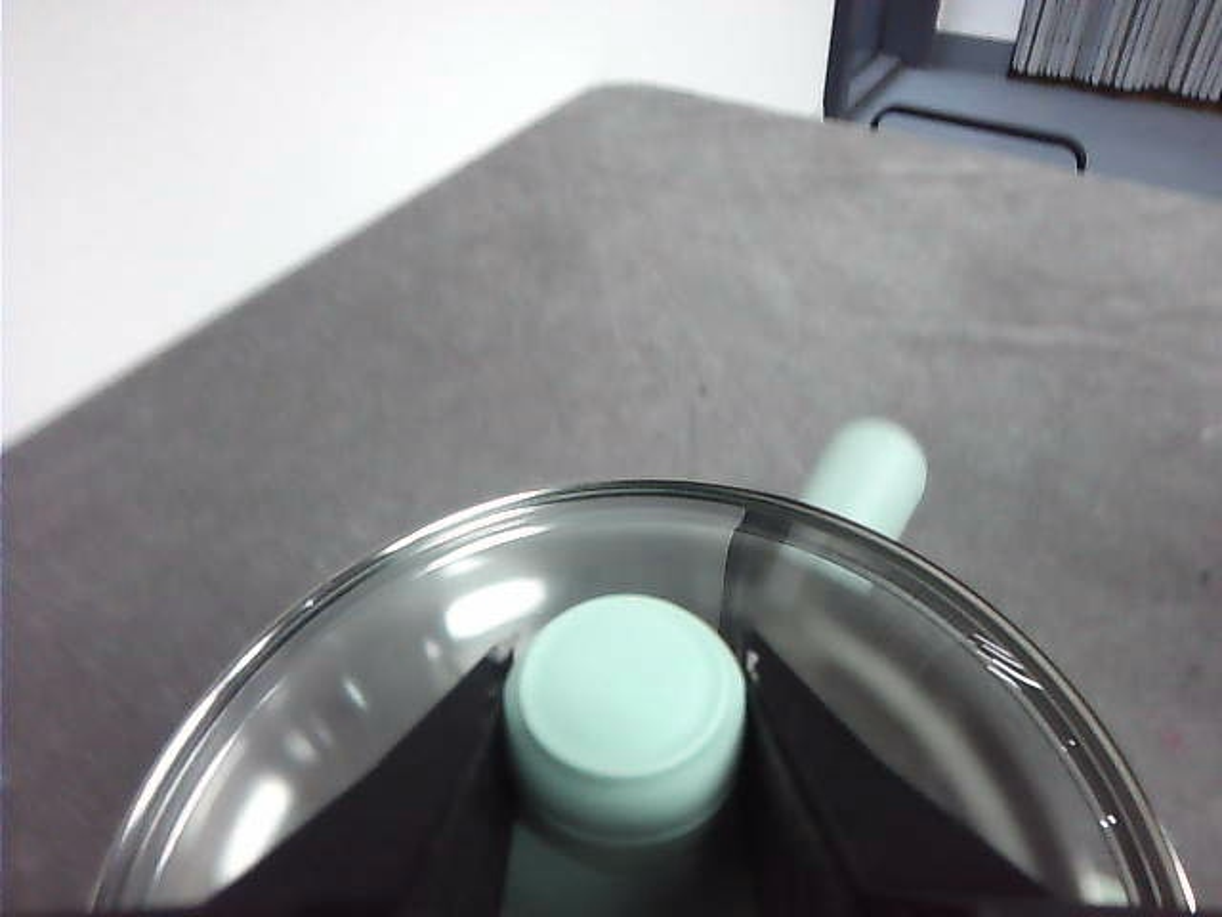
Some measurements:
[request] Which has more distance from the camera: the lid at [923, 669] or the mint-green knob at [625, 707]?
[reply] the lid
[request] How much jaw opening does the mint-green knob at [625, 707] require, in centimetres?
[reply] 2.7 centimeters
